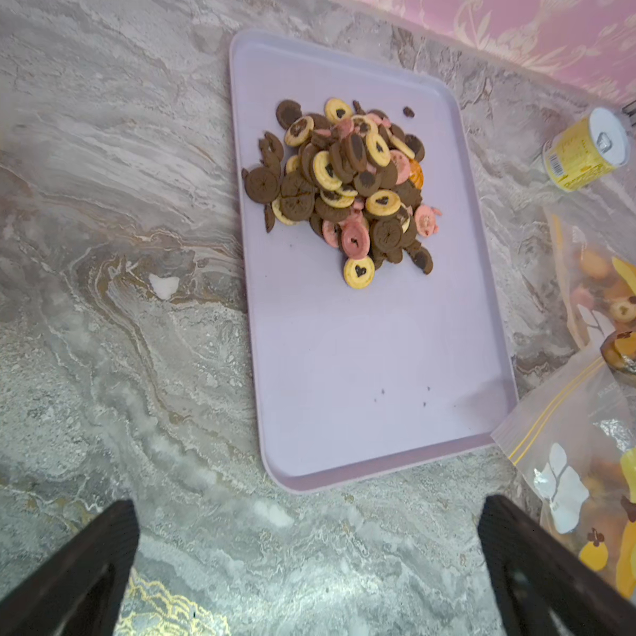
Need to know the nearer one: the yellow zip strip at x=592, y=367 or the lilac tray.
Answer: the lilac tray
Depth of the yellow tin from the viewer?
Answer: 43.5 centimetres
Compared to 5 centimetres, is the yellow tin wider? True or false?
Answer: true
